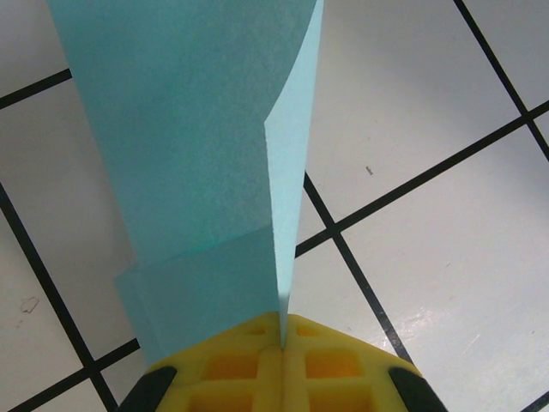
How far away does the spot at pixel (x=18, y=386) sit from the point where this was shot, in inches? That's 4.5 inches.
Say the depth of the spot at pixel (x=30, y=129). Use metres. 0.123 metres or so.
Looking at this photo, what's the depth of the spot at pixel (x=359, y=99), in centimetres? It's about 13.8 centimetres away.
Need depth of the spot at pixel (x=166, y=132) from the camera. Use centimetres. Roughly 12.6 centimetres.
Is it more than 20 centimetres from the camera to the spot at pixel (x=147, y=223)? No.
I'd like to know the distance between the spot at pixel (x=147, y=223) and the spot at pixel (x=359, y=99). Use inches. The distance is about 3.8 inches.
